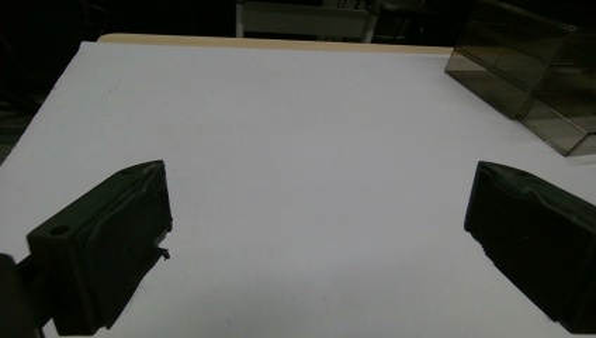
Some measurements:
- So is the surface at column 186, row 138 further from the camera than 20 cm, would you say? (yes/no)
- yes
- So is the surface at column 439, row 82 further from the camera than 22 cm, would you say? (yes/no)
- yes
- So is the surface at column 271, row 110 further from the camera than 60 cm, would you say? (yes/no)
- no
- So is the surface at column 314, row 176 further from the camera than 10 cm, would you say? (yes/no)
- yes
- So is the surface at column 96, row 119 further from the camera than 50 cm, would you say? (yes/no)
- no
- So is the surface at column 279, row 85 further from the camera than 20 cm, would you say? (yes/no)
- yes
